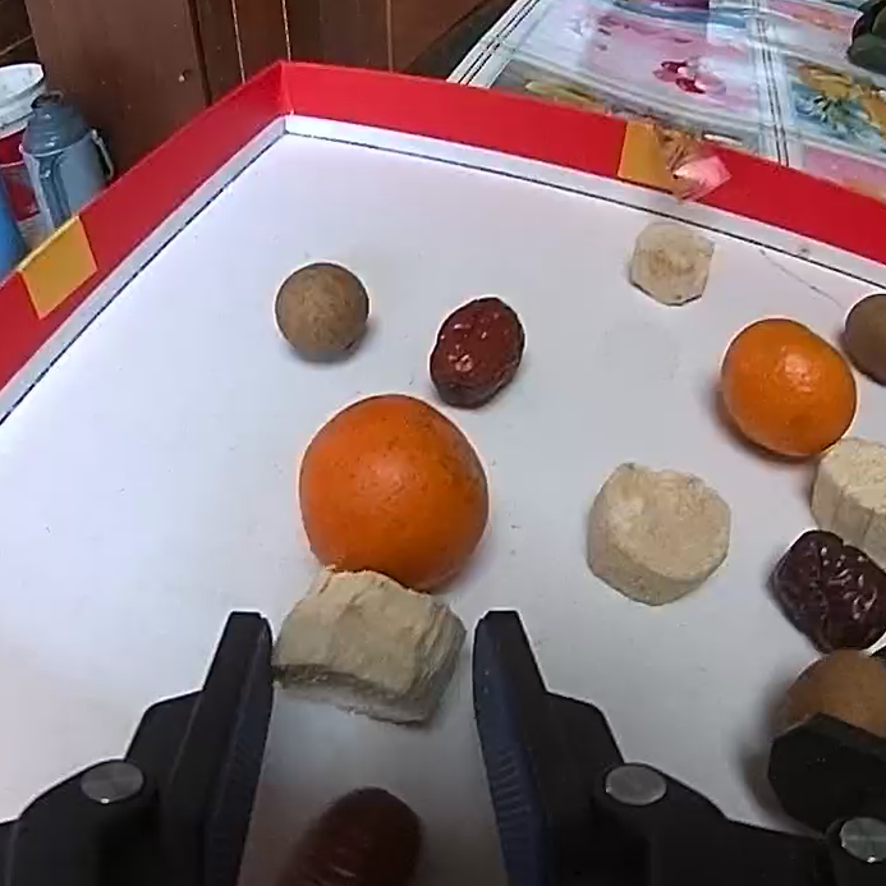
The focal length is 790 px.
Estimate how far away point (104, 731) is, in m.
0.129
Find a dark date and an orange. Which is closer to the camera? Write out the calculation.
Dark date: at (350, 863), depth ≈ 10.4 cm
Orange: at (393, 494), depth ≈ 12.5 cm
Depths: 10.4 < 12.5
Closer: dark date
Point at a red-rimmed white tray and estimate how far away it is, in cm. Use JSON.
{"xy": [24, 558], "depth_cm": 15.6}
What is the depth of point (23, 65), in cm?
159.3
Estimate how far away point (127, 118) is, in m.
1.503
